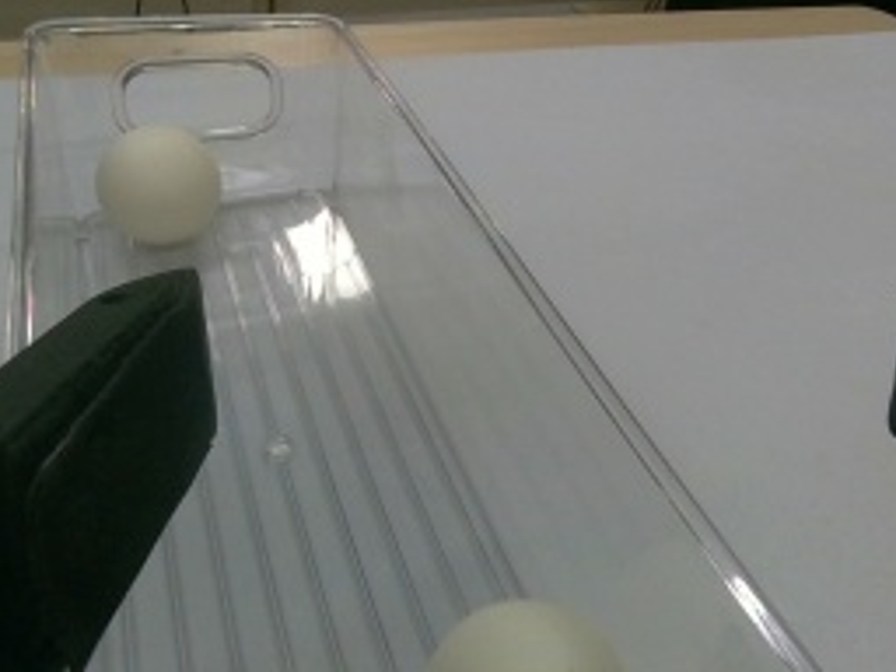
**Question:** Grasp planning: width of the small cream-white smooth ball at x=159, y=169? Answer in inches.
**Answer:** 1.6 in

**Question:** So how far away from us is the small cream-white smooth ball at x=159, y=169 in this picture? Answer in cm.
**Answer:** 25.6 cm

